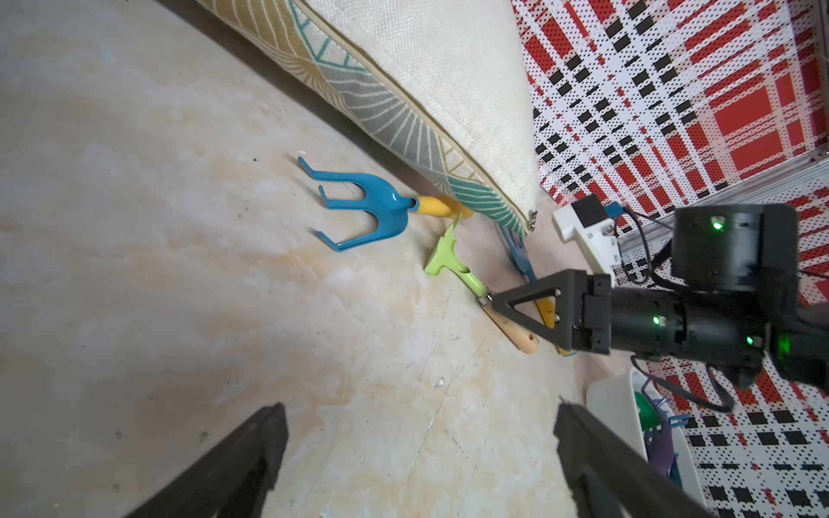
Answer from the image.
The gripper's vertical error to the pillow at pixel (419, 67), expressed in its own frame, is 10.6 centimeters up.
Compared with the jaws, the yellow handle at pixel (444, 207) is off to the right.
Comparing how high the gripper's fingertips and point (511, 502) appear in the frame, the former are higher.
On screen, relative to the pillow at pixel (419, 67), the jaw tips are lower.
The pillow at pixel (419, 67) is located 19.8 centimeters from the end effector's fingertips.
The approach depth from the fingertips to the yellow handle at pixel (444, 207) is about 25.3 centimeters.
